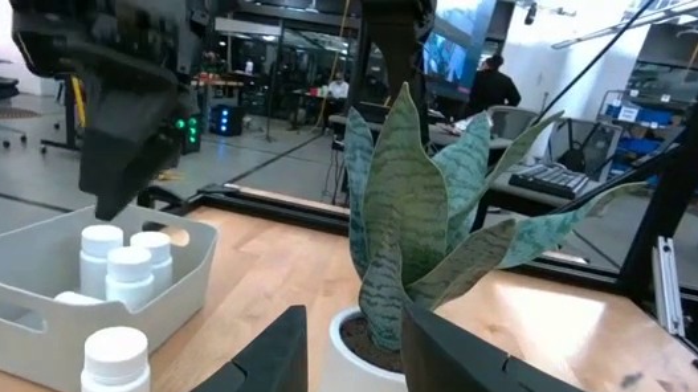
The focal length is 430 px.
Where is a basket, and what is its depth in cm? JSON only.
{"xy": [11, 270], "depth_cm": 35.0}
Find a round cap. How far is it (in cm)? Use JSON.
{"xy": [114, 344], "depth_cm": 25.5}
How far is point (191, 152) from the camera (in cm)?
484.2
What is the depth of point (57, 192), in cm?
304.4
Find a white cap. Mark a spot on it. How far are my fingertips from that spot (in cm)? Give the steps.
Where the fingertips would meet: pixel (350, 317), depth ≈ 11.0 cm
White cap: pixel (102, 237), depth ≈ 39.2 cm
Ahead = object depth - fingertip depth = 39.2 - 11.0 = 28.2 cm
Right of the fingertips ≈ -20.1 cm
Down from the fingertips ≈ -2.4 cm
Straight-line distance = √(ahead² + right² + down²) = √(28.2² + (-20.1)² + (-2.4)²) = 34.7 cm
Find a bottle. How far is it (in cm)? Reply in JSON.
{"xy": [117, 371], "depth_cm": 24.5}
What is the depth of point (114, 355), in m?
0.248
